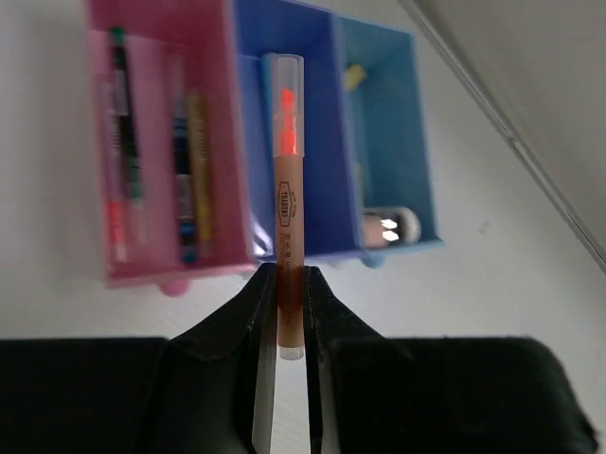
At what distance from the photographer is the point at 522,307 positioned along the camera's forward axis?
1.452 feet

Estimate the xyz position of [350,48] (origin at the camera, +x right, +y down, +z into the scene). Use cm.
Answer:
(3.6, -14.7, 29.4)

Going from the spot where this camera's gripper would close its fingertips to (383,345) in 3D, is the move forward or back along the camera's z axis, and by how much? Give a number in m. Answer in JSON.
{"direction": "back", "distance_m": 0.116}

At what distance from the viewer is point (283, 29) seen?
0.26 m

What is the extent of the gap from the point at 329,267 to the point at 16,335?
0.22m

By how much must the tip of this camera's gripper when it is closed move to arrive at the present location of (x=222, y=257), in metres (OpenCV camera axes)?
(-0.050, 0.001, 0.098)

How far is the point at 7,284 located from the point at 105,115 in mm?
116

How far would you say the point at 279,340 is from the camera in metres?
0.13

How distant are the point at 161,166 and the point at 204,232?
0.173 feet

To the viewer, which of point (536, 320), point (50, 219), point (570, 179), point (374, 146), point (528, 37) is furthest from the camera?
point (570, 179)

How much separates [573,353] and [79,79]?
618 millimetres

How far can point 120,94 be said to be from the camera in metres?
0.24

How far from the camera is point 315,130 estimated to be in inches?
10.88

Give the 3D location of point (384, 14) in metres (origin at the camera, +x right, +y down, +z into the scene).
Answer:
(0.082, -0.224, 0.378)

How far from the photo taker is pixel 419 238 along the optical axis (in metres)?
0.28

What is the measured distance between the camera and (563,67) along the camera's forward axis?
1.292 feet

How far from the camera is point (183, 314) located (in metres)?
0.26

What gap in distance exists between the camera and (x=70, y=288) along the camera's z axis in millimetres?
225

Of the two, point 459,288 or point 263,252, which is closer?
point 263,252

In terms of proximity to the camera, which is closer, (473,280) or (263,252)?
(263,252)

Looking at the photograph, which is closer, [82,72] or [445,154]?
[82,72]

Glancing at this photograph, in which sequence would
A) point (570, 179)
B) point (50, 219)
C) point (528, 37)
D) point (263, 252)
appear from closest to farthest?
point (50, 219) < point (263, 252) < point (528, 37) < point (570, 179)

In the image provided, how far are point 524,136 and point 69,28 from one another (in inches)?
20.13

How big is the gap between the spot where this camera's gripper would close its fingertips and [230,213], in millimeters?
94

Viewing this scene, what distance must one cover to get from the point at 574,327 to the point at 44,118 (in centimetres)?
62.2

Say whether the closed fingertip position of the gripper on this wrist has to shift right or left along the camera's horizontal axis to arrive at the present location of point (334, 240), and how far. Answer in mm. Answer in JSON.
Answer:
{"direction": "right", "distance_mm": 26}

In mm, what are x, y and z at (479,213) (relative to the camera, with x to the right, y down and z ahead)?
(198, -22, 420)
